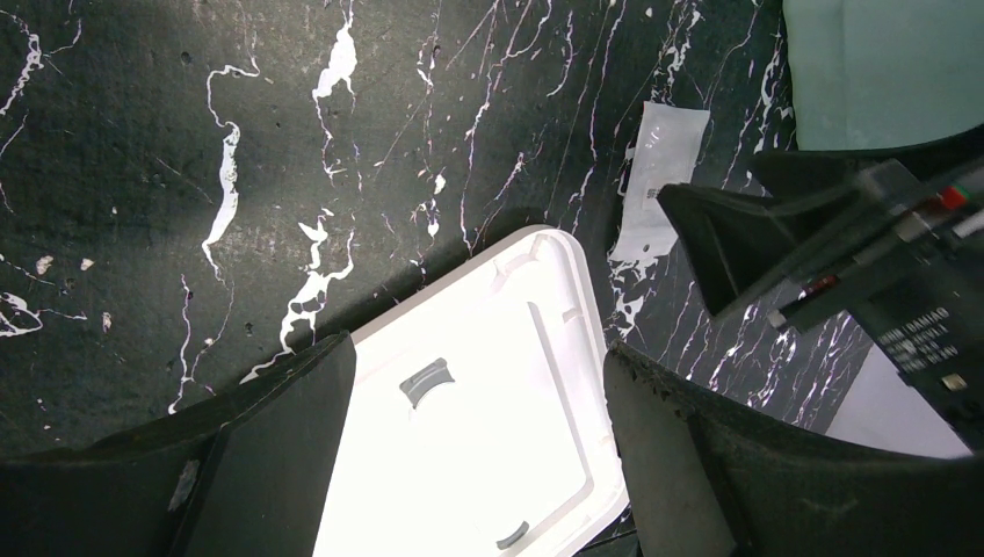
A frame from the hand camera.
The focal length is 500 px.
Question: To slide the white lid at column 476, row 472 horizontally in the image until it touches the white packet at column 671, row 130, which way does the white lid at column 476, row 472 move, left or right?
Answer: Right.

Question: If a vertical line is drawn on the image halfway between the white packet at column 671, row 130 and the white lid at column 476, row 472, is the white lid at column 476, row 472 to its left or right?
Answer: Left.

